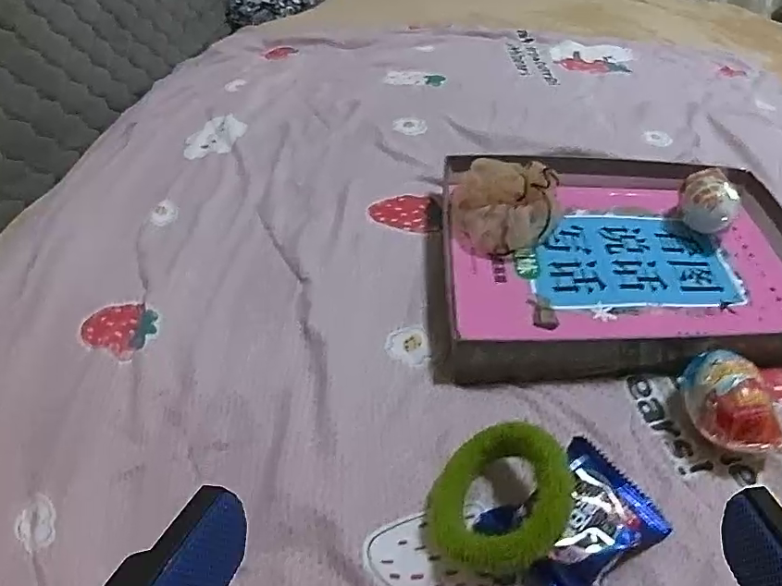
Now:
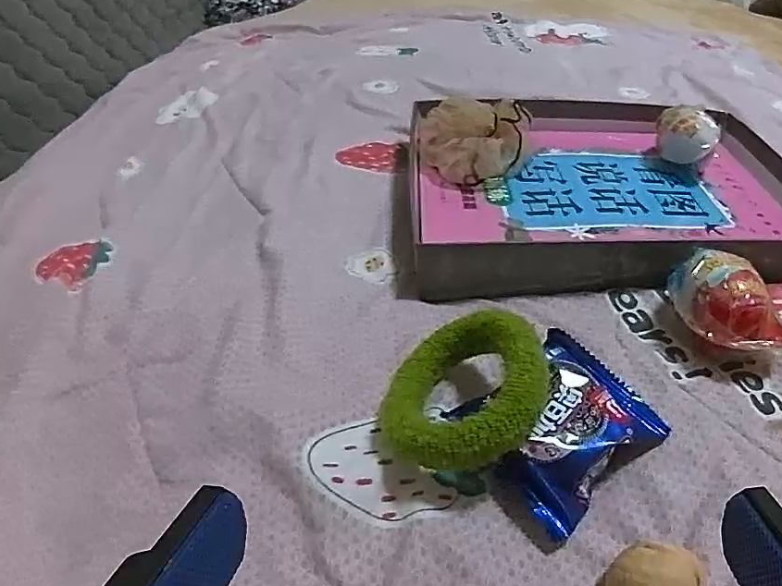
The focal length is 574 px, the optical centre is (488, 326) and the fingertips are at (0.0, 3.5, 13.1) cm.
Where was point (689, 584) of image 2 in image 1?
out of view
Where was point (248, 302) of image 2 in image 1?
[298, 388]
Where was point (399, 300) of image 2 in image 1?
[436, 386]
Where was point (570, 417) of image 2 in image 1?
[589, 524]
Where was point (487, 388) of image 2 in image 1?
[520, 492]
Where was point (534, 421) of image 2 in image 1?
[560, 534]
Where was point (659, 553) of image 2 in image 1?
out of view
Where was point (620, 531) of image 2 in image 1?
out of view
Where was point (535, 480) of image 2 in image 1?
[557, 576]
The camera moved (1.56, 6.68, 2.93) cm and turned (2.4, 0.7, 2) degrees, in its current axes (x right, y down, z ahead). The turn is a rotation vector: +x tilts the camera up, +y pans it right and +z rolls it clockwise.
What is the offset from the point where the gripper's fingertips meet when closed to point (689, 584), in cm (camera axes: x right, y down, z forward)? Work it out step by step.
In image 1: out of view, so can't triangulate
Depth by eye ~ 16.9 cm
Right of the camera ~ 6.7 cm
Down from the camera ~ 8.6 cm
Offset = (right, down, depth) - fingertips = (6.7, 8.6, 16.9) - (0.0, 3.5, 13.1) = (6.7, 5.1, 3.8) cm
Would the fingertips close on that exact spot? no
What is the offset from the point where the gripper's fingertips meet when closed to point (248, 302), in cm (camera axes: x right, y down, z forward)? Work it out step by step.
In image 1: (298, 388)
Lens distortion: small
Without the rotation = (298, 388) rotated by (-2.4, -0.7, -2) degrees = (292, 420)
Shift in y = 420 - 302 = 118 px
Pixels from centre = 420 - 326 = 94 px
Depth = (focal length * move down - pixels from centre * move ahead) / shift = (574 * 6.68 - 94 * 2.93) / 118 = (3834.32 - 275.42) / 118 = 3558.9 / 118 = 30.2 cm
Right of the camera ~ -13.5 cm
Down from the camera ~ -1.3 cm
Offset = (right, down, depth) - fingertips = (-13.5, -1.3, 30.2) - (0.0, 3.5, 13.1) = (-13.5, -4.8, 17.1) cm
Would the fingertips close on that exact spot? no
